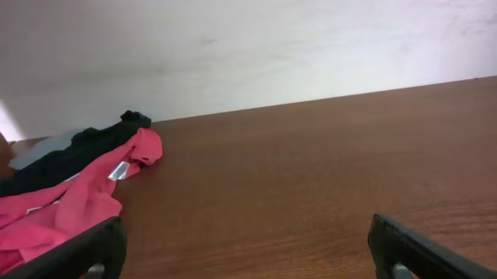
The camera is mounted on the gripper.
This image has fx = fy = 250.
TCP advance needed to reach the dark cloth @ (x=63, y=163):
28.1cm
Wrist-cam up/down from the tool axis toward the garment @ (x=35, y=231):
Down
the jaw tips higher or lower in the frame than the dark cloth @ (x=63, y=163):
Lower
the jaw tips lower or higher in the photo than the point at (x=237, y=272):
Higher
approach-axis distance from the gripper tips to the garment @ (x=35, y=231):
10.5cm
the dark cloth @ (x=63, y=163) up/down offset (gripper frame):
Down by 14.3cm
